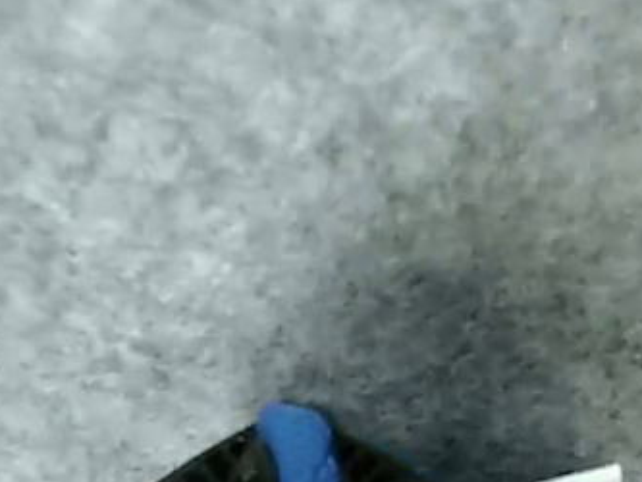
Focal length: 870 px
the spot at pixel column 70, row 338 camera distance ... 12.6 cm.
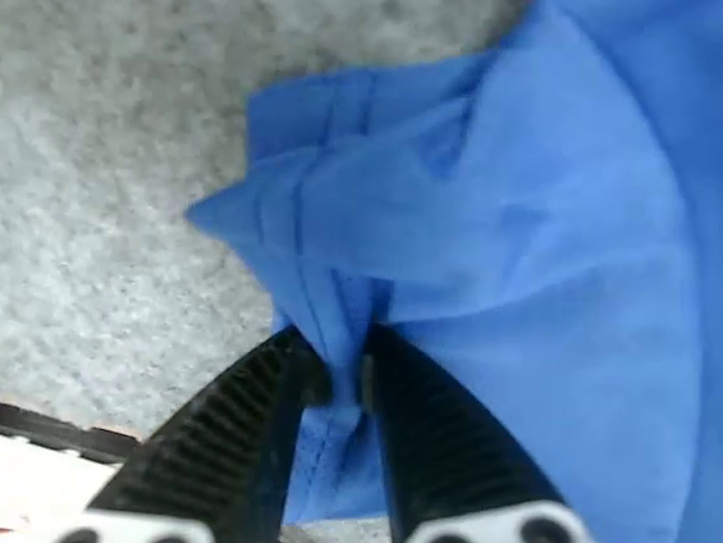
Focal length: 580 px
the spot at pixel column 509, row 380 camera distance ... 12.6 cm.
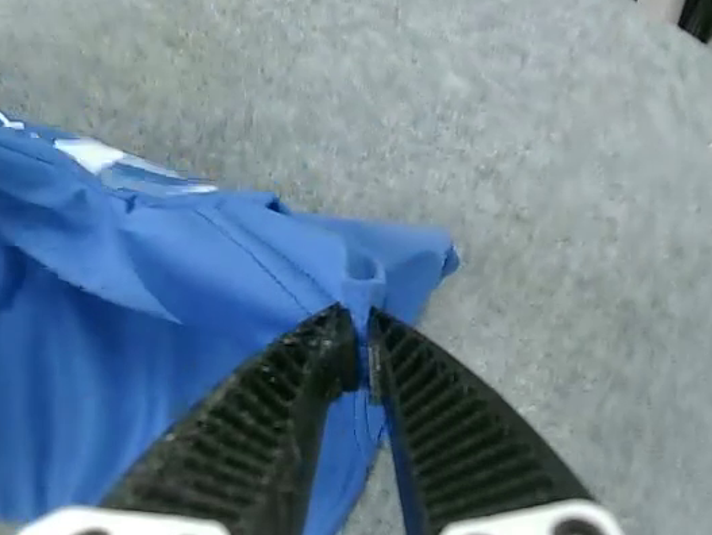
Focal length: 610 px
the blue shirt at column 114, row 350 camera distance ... 29.7 cm.
